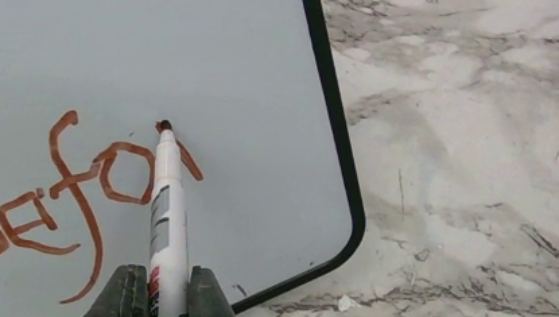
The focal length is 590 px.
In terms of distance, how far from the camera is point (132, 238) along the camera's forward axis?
212 millimetres

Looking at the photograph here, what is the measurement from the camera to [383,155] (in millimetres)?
307

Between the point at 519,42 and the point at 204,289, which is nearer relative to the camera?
the point at 204,289

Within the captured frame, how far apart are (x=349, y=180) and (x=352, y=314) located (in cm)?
7.2

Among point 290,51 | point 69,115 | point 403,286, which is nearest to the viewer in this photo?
point 69,115

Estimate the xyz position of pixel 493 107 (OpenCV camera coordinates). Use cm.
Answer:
(10.7, -2.5, 32.0)

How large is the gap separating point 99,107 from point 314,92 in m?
0.076

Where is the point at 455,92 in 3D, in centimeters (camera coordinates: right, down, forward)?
(8.9, -3.3, 32.3)

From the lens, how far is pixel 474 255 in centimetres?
28.8

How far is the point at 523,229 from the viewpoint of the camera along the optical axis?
0.294 m

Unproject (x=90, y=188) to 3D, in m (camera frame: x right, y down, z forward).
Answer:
(-0.065, 0.010, 0.197)

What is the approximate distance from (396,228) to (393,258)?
1.5 centimetres

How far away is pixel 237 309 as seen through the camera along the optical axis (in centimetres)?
24.7

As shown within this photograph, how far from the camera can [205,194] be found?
21.6 centimetres

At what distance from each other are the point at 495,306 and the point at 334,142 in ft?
0.386

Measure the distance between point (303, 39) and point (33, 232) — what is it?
0.375 feet

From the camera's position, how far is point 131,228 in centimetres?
21.0

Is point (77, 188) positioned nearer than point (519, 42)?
Yes

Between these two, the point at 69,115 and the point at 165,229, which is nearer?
the point at 165,229

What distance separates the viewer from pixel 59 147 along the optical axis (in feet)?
0.609

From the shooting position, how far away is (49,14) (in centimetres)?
16.6

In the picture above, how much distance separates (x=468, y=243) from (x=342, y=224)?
7.5cm

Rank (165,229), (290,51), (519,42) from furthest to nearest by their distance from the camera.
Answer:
1. (519,42)
2. (290,51)
3. (165,229)
